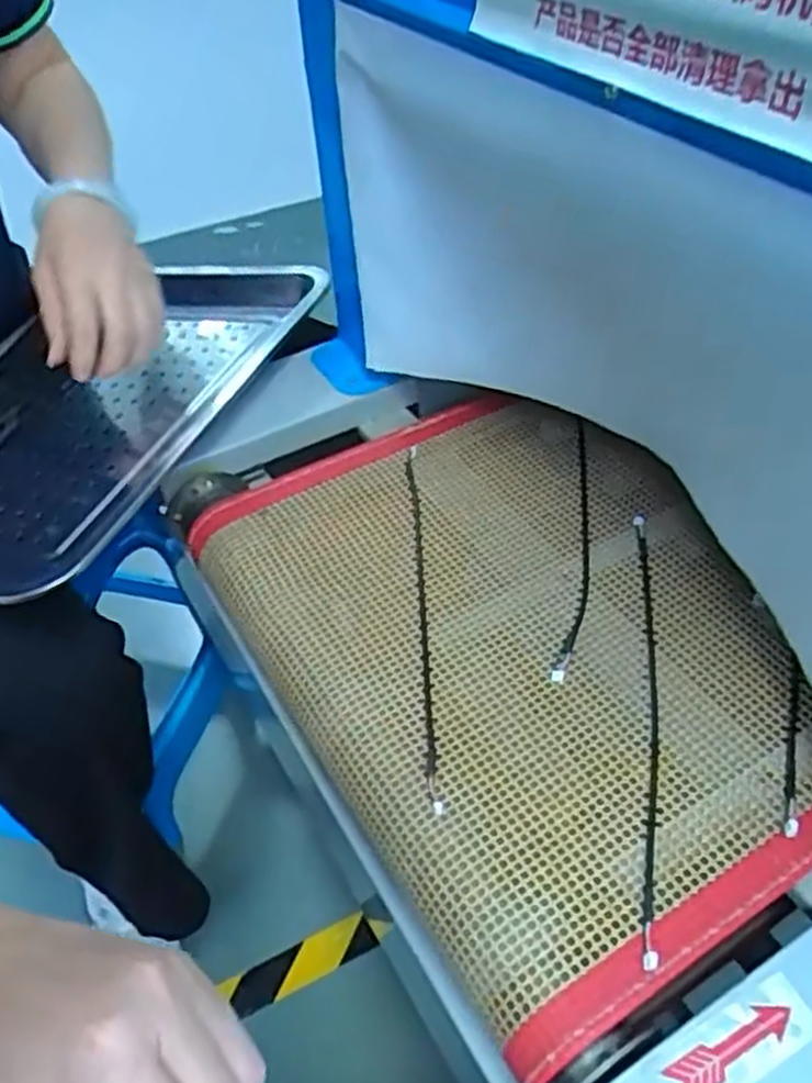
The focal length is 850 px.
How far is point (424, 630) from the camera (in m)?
0.521
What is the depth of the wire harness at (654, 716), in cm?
46.7
